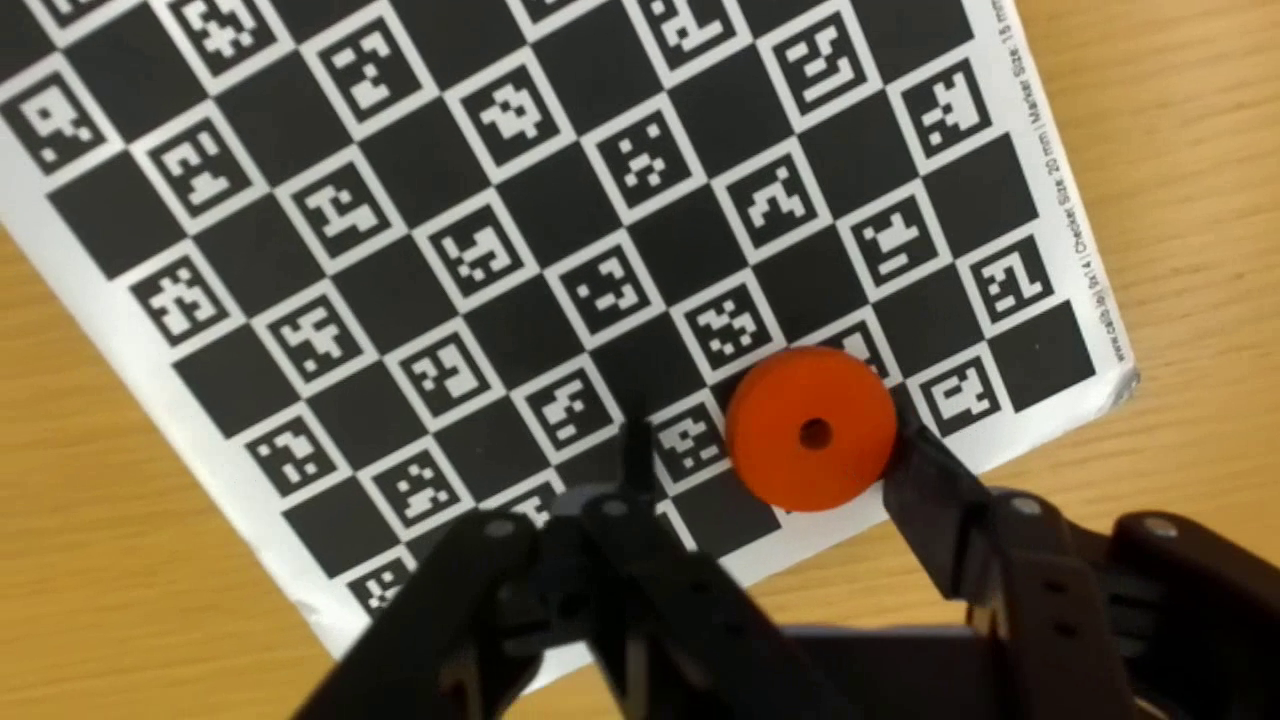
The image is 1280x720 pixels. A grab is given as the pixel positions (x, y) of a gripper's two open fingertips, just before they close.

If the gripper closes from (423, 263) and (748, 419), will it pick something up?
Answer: No

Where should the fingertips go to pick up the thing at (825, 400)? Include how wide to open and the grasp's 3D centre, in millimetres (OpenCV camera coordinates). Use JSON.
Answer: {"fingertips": [[695, 493], [914, 340]], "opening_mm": 59, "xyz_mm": [36, 12, 164]}

